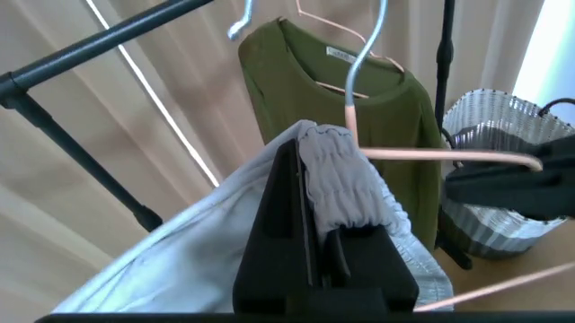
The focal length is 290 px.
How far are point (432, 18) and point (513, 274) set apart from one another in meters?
0.91

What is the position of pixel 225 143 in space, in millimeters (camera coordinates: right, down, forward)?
(-175, -52, 870)

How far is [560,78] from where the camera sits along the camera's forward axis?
1.14 metres

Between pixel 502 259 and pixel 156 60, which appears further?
pixel 502 259

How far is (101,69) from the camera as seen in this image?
61.2cm

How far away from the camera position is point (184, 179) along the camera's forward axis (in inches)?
34.67

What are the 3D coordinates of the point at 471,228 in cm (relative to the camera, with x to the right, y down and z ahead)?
(59.5, 21.8, 91.5)

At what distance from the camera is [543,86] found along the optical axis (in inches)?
47.45

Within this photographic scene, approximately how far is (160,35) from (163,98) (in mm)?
147

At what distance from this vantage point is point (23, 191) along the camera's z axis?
0.69 metres

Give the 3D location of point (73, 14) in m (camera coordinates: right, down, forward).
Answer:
(-0.392, -0.270, 0.534)

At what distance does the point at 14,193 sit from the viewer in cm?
68.8

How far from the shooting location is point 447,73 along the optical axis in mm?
672

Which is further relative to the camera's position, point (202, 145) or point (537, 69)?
point (537, 69)

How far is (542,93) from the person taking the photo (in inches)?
48.18

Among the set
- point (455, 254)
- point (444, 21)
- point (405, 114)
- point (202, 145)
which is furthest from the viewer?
point (455, 254)

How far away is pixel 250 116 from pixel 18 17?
20.40 inches

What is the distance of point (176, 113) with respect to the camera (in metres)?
0.75

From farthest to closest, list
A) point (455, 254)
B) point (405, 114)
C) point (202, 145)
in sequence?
point (455, 254) → point (202, 145) → point (405, 114)

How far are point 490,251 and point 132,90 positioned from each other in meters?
1.18

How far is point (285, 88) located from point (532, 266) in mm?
1076

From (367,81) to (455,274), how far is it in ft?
2.99

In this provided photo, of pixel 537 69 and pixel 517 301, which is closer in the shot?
pixel 517 301
